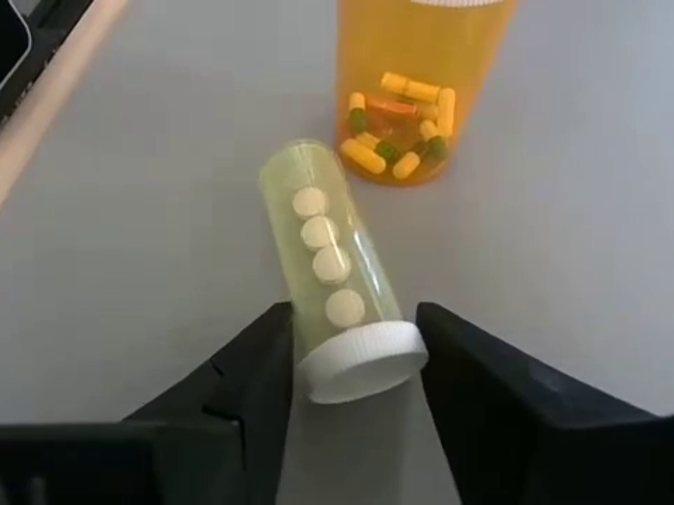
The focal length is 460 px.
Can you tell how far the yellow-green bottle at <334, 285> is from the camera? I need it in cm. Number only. 10.0
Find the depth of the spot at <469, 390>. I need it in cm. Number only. 8.1
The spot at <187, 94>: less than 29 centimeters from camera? Yes.
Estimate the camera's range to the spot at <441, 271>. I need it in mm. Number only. 127
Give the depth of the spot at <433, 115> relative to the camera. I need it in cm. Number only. 11.9
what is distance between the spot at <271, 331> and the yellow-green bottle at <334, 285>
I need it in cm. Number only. 1.9
